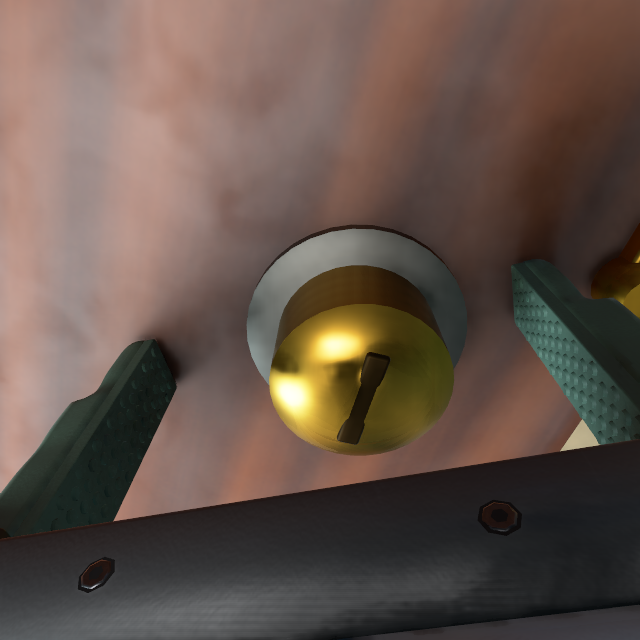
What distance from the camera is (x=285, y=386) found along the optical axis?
0.12m

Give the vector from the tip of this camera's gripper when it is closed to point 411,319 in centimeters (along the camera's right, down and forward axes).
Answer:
(1.8, -0.3, -3.6)

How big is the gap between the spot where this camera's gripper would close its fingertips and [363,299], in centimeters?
3.6

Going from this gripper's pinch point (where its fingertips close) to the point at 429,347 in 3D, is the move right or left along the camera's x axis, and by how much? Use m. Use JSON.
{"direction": "right", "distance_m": 0.023}

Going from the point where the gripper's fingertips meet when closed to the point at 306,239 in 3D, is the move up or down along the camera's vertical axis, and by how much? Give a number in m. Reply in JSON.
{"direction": "up", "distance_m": 0.026}

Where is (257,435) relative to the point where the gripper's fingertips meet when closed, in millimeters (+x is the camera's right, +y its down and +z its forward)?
(-26, 39, 23)

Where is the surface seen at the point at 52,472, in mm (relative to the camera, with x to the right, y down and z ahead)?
(-57, 33, 104)

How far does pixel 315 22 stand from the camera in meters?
0.12

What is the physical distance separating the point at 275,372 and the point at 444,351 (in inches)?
1.68

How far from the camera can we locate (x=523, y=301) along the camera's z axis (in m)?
0.14

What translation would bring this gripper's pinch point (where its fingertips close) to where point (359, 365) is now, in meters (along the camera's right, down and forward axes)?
(0.006, 0.008, -0.036)

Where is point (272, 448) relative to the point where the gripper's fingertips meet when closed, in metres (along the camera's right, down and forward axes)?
(-0.021, 0.044, 0.026)

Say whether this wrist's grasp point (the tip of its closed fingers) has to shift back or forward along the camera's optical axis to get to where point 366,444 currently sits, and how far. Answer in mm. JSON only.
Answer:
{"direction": "back", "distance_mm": 24}

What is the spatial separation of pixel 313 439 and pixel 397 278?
5.0 centimetres

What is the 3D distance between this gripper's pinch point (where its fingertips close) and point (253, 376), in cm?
3.2

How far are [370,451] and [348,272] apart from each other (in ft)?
0.16

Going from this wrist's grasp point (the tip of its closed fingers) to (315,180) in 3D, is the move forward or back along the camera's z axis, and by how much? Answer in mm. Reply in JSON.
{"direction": "back", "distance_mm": 20}

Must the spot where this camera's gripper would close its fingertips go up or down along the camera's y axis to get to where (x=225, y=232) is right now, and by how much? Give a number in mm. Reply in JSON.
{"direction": "up", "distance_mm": 28}

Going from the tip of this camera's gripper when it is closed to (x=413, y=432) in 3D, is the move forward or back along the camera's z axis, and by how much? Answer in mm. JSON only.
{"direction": "back", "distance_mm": 26}

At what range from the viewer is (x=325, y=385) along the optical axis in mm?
119
